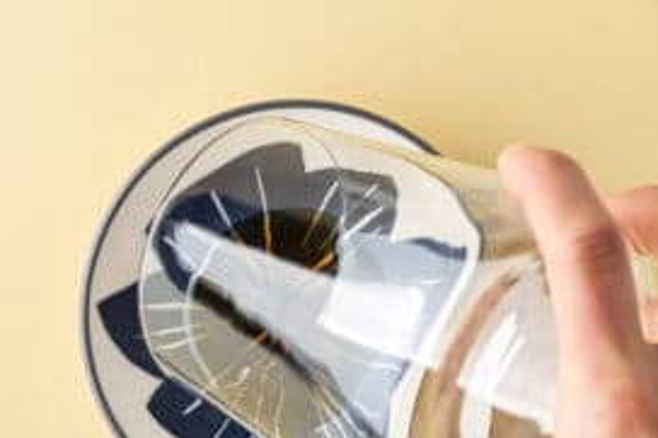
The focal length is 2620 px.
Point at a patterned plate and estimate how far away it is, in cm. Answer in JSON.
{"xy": [160, 398], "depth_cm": 72.2}
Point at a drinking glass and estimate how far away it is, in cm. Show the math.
Position in the image: (361, 310)
Edges: (172, 189), (550, 436)
Apparent span = √((550 - 172)² + (436 - 189)²) = 452 px
True span ≈ 10.4 cm
Depth = focal length × true span / apparent span = 2620 × 10.4 / 452 = 60.3 cm
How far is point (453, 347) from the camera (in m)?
0.57
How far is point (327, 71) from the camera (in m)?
0.75
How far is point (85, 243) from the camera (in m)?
0.75
